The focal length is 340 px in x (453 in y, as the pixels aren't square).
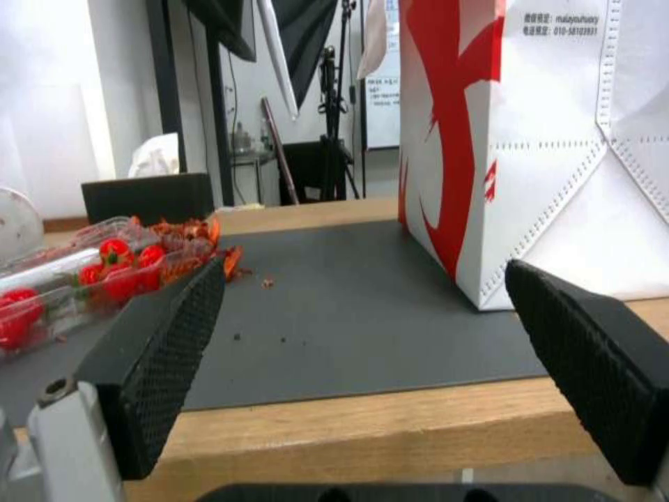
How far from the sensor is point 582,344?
0.280 feet

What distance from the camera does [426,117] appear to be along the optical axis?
1.124 feet

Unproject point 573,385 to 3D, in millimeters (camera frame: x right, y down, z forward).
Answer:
(63, 26, 90)

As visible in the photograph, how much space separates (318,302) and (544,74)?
215mm

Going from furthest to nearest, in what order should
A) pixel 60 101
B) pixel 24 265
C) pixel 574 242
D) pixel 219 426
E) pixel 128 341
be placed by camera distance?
pixel 60 101 → pixel 24 265 → pixel 574 242 → pixel 219 426 → pixel 128 341

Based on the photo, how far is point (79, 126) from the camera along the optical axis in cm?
72.1

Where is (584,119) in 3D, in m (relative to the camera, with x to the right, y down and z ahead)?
(0.162, -0.067, 0.219)

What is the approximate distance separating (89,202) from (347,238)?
1.806ft

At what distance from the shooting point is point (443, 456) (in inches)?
6.95

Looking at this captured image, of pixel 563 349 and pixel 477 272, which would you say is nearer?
pixel 563 349

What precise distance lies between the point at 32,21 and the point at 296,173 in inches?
84.56

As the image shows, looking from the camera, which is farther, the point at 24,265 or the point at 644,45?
the point at 24,265

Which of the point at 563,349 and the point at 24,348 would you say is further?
the point at 24,348

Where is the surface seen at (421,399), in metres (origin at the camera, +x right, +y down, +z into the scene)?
(0.049, 0.062, 0.194)

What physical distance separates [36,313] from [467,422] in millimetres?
330

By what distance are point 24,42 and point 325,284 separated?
0.838 metres

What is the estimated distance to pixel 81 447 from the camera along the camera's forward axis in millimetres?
62

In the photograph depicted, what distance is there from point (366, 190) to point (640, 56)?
265.1 cm

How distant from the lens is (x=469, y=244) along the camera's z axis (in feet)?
0.862

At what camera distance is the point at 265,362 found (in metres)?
0.234

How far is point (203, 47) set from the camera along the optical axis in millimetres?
1161

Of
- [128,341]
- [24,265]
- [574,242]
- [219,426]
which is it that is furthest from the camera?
[24,265]

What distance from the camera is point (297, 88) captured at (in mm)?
1282
